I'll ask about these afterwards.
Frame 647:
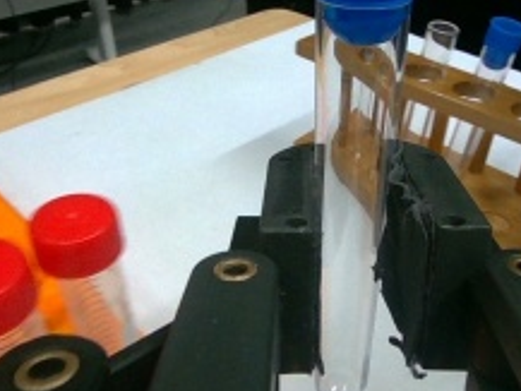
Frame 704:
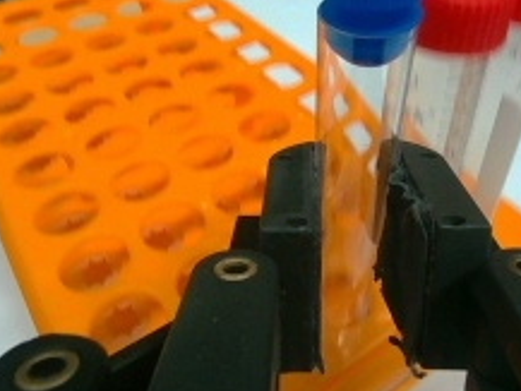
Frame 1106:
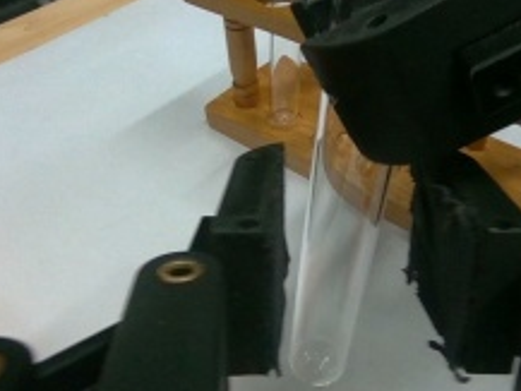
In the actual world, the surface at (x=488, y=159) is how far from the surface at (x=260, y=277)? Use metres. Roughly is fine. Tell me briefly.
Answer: I get 0.20 metres.
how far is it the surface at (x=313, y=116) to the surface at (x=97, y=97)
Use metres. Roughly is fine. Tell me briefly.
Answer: The distance is about 0.14 metres.
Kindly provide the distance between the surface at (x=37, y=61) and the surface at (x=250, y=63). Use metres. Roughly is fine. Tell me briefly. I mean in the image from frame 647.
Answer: Somewhere around 1.65 metres.
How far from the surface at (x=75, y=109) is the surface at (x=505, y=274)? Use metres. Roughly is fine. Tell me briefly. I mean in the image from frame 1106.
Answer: Looks like 0.30 metres.
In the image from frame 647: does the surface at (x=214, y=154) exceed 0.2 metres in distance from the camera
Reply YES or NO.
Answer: YES
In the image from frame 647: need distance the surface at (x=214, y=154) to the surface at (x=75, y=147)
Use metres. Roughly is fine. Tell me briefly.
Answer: They're about 0.10 metres apart.
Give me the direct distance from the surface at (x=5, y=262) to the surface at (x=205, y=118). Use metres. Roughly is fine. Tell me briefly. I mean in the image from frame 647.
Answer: Approximately 0.29 metres.
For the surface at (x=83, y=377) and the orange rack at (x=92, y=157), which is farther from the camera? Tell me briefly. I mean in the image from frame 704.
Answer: The orange rack at (x=92, y=157) is the more distant one.
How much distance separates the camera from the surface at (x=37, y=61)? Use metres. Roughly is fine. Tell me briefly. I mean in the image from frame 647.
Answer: About 1.88 metres.
